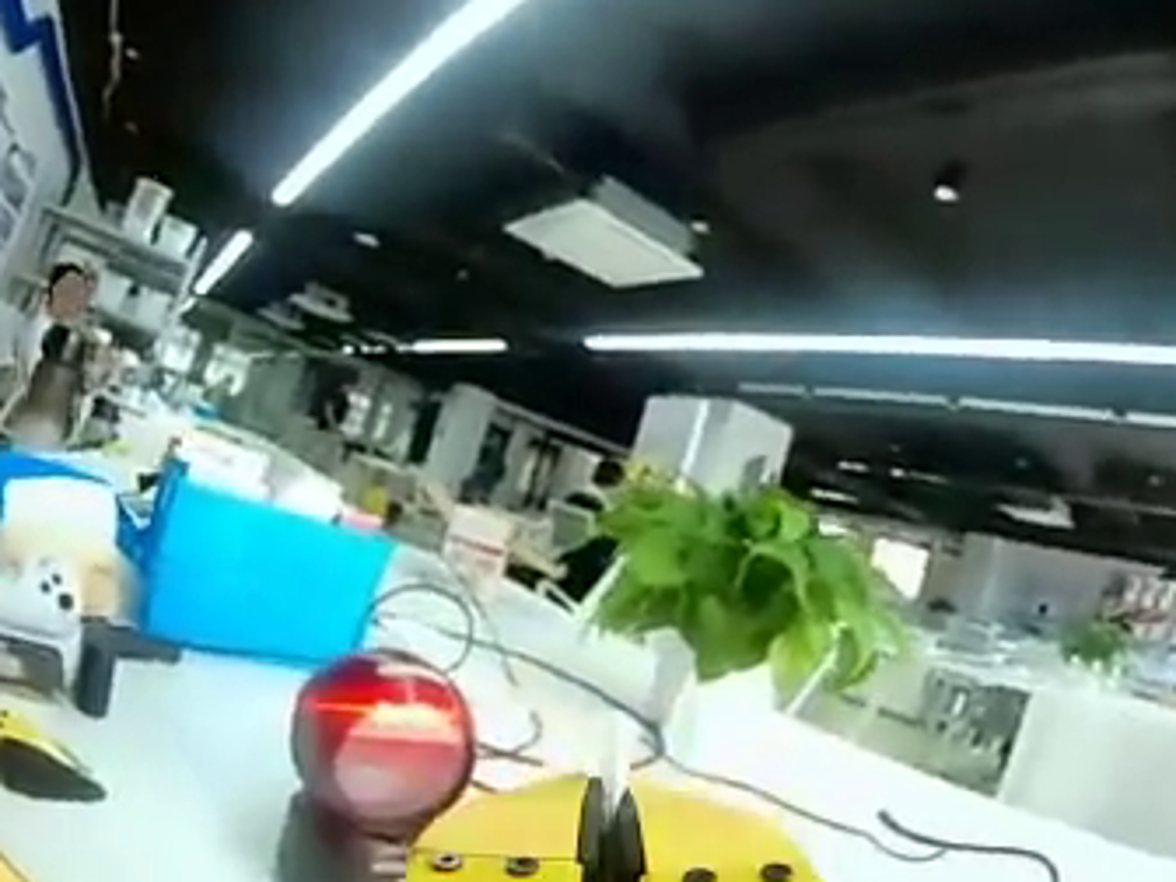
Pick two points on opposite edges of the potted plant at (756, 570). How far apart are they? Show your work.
Physical size ≈ 20.6 cm
Endpoints: (733, 672), (776, 485)
Size in pixels = sqrt((776 - 733)^2 + (672 - 485)^2) = 192 px
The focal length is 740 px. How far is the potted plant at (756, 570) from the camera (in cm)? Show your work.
Distance = focal length * physical size / size in pixels = 740 * 20.6 / 192 = 79.4 cm
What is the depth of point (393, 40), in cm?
306.5
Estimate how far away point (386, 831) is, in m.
0.305
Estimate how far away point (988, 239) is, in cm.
318.2
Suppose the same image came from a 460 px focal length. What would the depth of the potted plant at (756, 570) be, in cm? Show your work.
Distance = focal length * physical size / size in pixels = 460 * 20.6 / 192 = 49.4 cm
